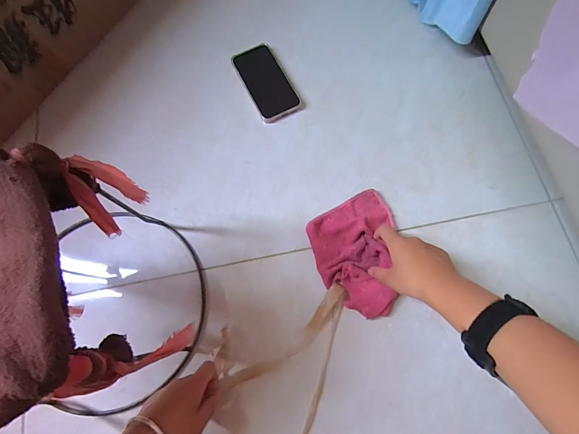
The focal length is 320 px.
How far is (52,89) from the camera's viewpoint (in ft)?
1.898

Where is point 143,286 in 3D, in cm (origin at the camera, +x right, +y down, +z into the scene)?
(-21.6, 10.3, 48.0)

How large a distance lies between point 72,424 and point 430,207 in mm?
590

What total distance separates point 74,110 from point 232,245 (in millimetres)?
386

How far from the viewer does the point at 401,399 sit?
0.426 meters

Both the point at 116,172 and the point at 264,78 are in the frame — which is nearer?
the point at 116,172

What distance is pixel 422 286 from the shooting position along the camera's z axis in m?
0.344

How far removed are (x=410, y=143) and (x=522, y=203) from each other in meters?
0.190

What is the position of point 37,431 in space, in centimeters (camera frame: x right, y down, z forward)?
(-33.7, 28.6, 43.2)

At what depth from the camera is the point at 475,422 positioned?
417 mm

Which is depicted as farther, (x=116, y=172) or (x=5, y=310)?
(x=116, y=172)

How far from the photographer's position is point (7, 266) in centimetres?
21.7

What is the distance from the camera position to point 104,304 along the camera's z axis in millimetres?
460

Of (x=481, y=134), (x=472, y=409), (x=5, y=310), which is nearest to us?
(x=5, y=310)

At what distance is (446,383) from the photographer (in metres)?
0.428

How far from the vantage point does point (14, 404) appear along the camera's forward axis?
0.199 metres

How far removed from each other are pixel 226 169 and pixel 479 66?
47.9 centimetres

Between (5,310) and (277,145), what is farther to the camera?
(277,145)

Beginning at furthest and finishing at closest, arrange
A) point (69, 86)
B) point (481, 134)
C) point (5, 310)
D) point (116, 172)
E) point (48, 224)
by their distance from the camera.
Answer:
point (69, 86) → point (481, 134) → point (116, 172) → point (48, 224) → point (5, 310)

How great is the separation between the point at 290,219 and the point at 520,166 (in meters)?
0.375

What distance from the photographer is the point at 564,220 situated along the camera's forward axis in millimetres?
481

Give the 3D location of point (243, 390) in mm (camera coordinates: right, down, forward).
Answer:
(-62, 234, 435)

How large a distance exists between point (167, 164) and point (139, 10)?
1.034 feet
